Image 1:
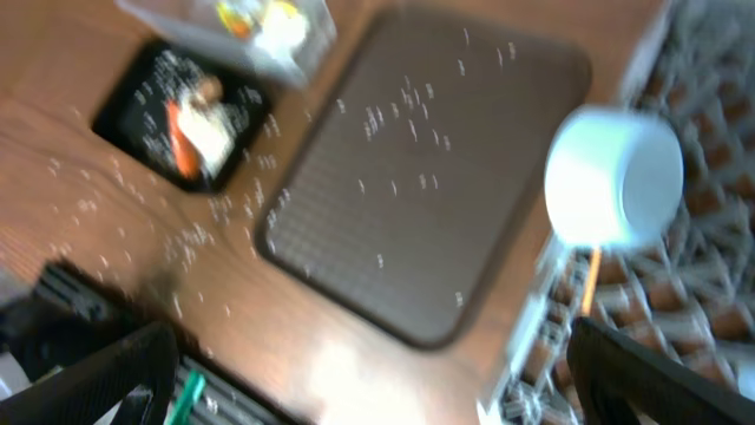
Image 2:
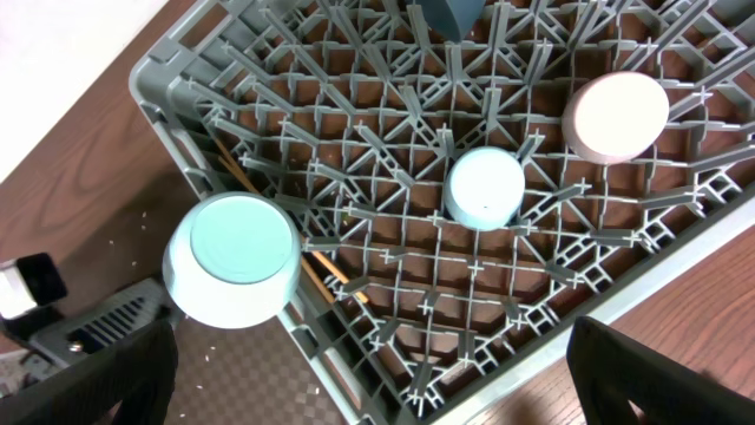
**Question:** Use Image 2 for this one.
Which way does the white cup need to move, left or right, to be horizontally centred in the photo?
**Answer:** Right.

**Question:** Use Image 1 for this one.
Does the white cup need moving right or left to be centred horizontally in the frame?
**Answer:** Left.

